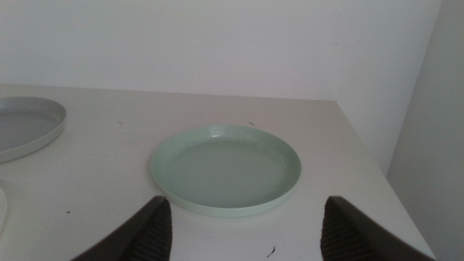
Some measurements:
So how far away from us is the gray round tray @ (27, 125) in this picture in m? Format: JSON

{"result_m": 0.502}

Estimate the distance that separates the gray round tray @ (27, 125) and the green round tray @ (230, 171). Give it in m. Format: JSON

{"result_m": 0.325}

